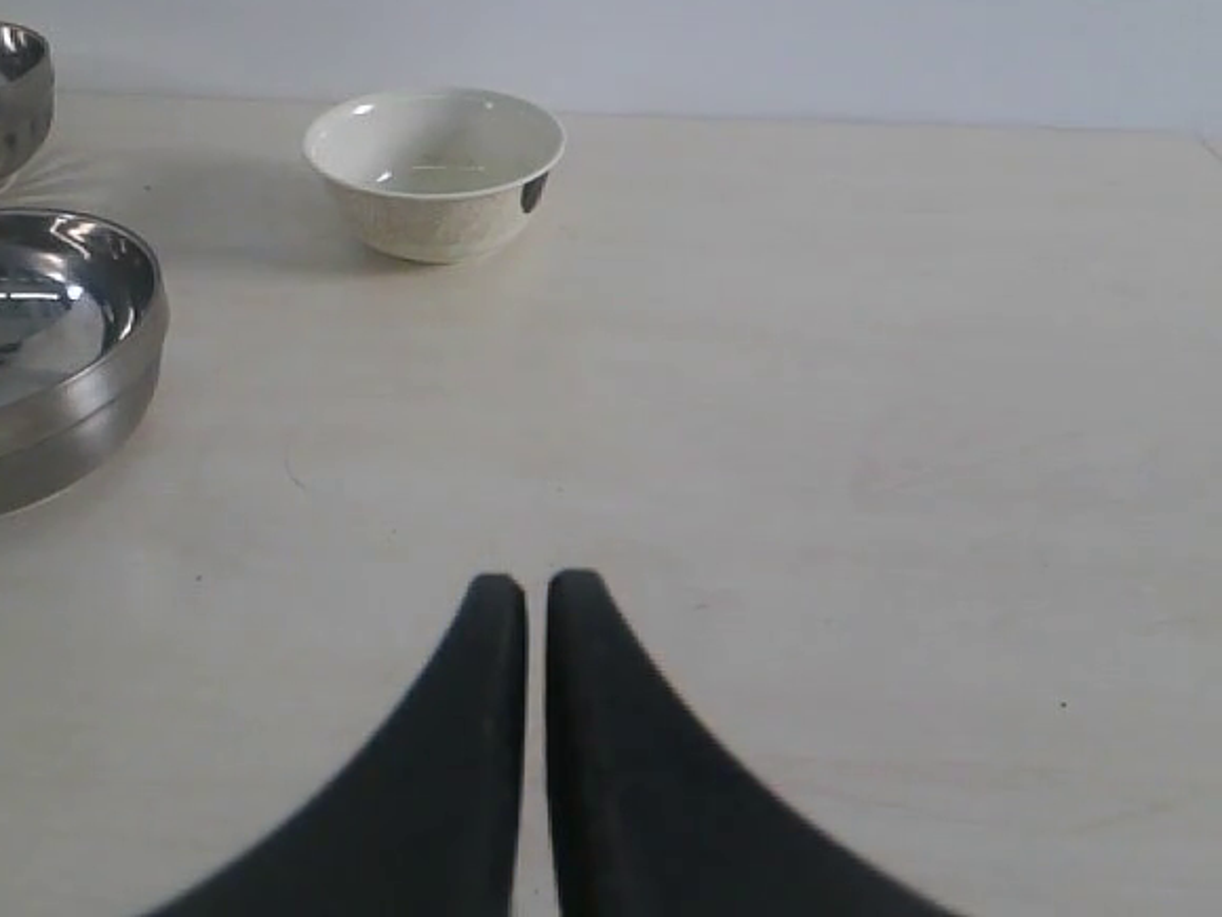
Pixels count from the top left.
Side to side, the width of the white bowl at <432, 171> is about 0.103 m.
